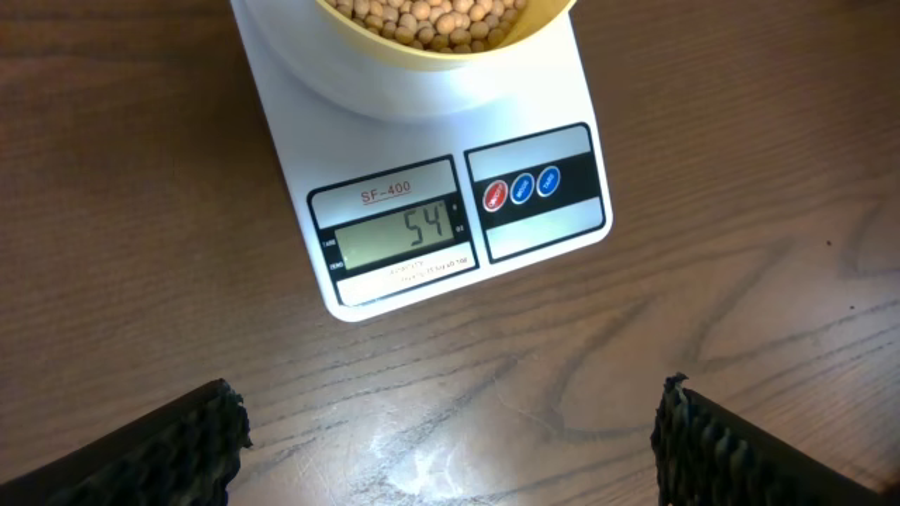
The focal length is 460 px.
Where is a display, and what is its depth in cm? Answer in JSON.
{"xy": [414, 229], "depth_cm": 21.0}
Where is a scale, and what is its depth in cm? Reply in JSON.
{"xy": [442, 162], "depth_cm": 20.9}
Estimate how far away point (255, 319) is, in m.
0.21
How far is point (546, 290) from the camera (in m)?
0.25
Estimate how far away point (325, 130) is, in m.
0.20
